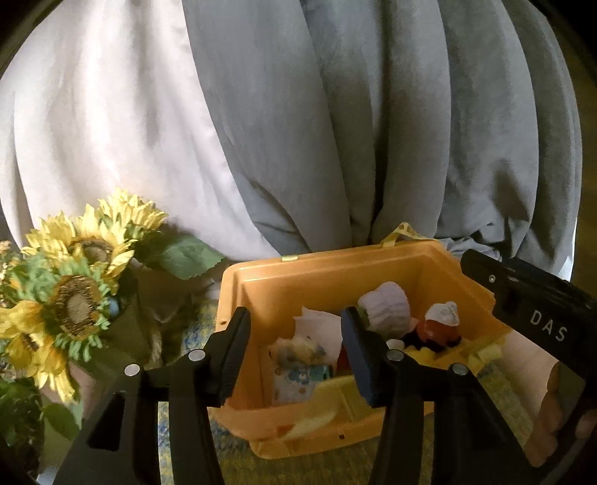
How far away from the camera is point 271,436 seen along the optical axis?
0.113 m

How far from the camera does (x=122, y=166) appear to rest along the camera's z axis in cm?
22.1

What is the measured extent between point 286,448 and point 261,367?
123 millimetres

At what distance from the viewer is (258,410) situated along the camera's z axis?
0.389ft

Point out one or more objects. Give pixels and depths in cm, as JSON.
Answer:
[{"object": "orange bin", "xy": [336, 274], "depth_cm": 28.2}, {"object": "small fuzzy cream toy", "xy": [300, 347], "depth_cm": 27.2}, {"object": "little printed packet", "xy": [295, 382], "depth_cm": 23.4}]

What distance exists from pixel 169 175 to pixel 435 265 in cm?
37.4

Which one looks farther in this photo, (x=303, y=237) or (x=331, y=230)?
(x=303, y=237)

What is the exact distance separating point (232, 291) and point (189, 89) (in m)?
0.289

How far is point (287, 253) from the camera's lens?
0.407 metres

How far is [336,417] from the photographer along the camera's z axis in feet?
0.373

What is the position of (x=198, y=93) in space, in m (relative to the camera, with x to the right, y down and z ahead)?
(-0.140, -0.231, 0.250)

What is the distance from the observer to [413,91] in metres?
0.206

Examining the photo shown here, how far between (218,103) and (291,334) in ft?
1.112

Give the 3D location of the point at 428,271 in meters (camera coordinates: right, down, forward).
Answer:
(0.191, 0.025, 0.292)

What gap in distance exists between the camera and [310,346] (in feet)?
0.891

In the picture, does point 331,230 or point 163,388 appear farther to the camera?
point 331,230

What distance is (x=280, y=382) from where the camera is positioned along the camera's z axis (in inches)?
9.30

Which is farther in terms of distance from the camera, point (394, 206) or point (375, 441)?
point (394, 206)
